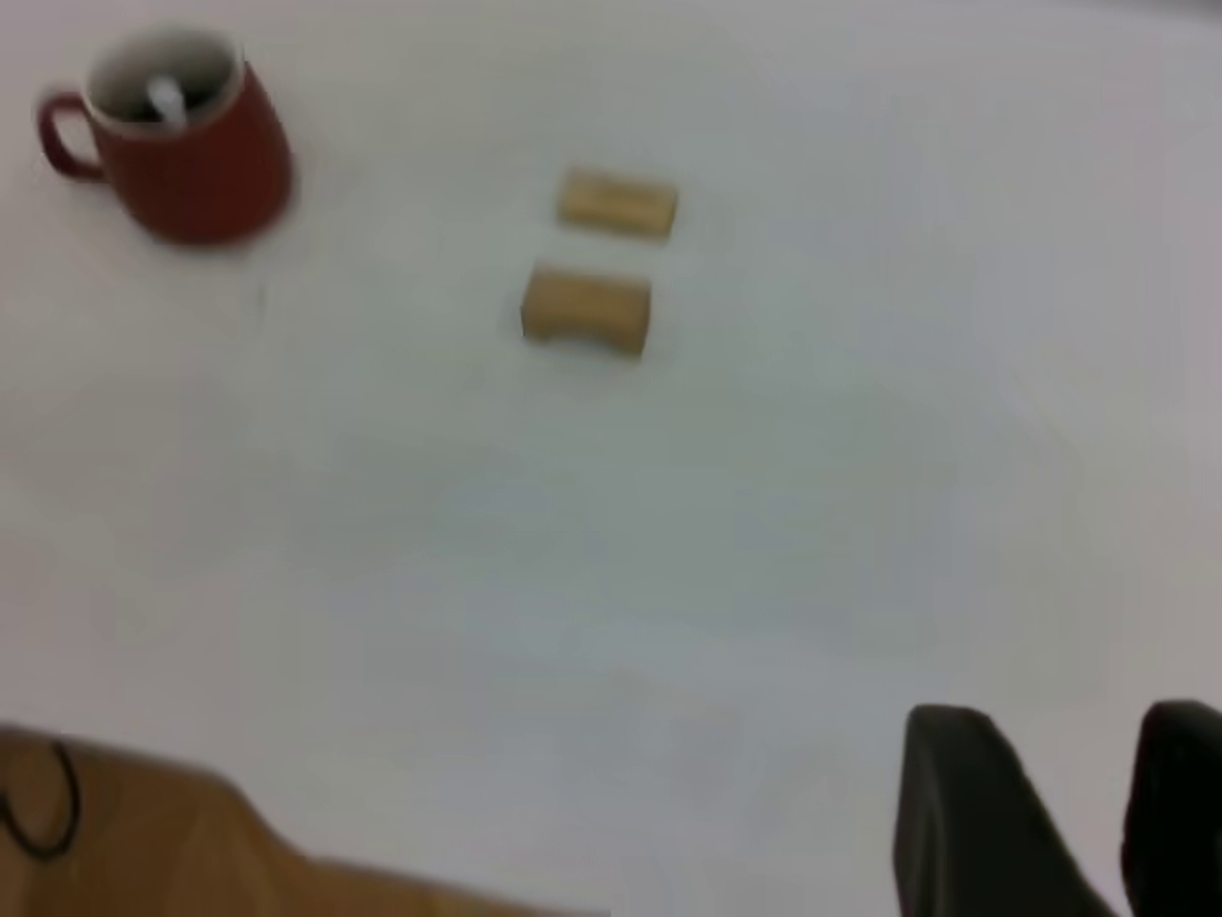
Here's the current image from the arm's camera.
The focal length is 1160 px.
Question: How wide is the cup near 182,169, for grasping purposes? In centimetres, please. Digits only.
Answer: 9.2

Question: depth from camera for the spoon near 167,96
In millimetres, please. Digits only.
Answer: 598

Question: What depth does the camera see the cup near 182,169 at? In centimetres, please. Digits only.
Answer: 57.7

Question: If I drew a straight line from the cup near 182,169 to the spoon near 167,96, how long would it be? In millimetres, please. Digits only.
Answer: 49

